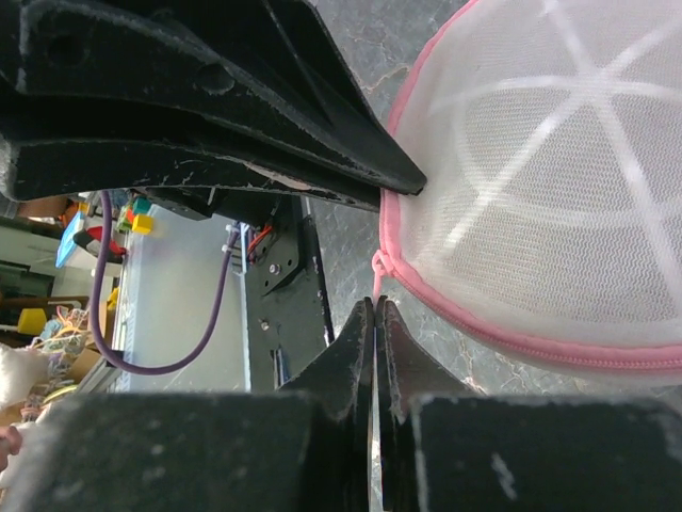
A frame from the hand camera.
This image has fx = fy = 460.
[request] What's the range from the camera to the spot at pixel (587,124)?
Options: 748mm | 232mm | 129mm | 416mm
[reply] 129mm
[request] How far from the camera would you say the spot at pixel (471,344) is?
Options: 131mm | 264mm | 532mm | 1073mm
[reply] 264mm
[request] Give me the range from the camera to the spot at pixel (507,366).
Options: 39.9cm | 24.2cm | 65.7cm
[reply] 24.2cm
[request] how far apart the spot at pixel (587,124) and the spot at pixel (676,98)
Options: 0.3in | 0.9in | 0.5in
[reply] 0.9in
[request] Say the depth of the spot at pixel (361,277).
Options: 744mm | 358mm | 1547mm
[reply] 358mm
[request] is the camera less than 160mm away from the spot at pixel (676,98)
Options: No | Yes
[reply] Yes
